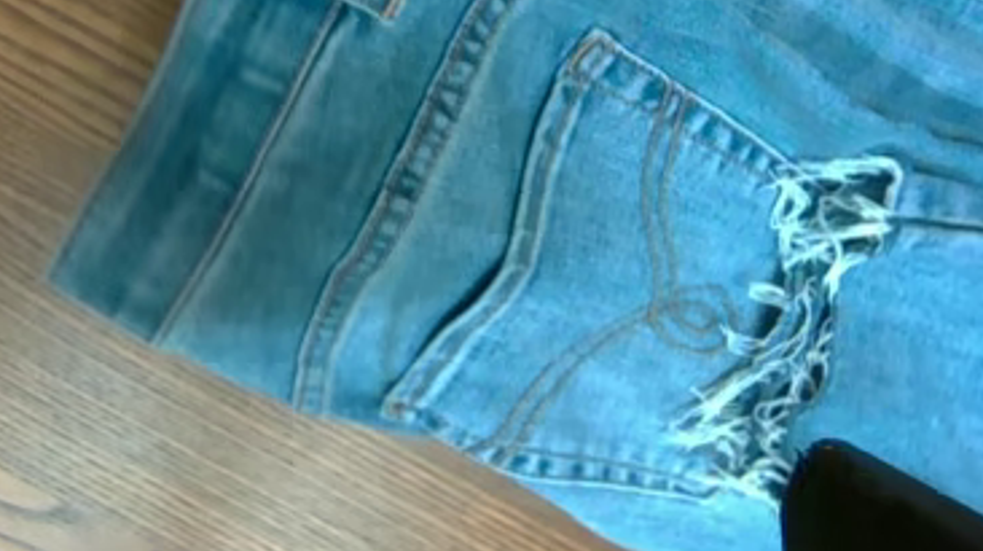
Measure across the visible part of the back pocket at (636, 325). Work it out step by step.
True span ≈ 13.5 cm
Edge pixels: (567, 480), (730, 118)
Span in the image = √((730 - 567)² + (480 - 118)²) = 397 px
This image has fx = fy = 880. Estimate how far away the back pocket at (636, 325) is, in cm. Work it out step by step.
Distance from the camera = focal length × true span / span in the image = 880 × 13.5 / 397 = 29.9 cm
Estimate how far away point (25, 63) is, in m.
0.284
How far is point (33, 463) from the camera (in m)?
0.312
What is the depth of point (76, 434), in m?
0.310
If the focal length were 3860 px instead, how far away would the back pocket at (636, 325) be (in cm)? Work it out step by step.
Distance from the camera = focal length × true span / span in the image = 3860 × 13.5 / 397 = 131.3 cm
